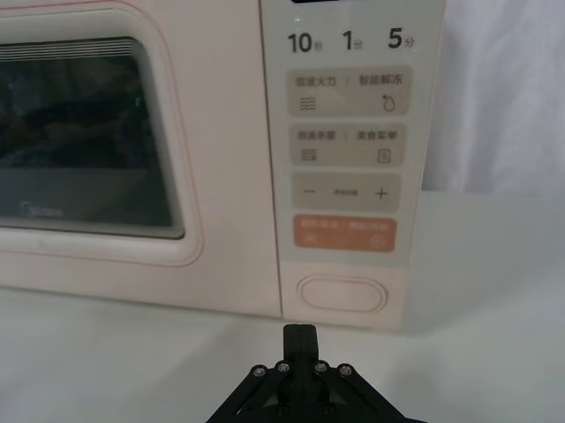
The button appears at a camera distance of 0.22 m.
The maximum extent of the button is roughly 0.06 m.
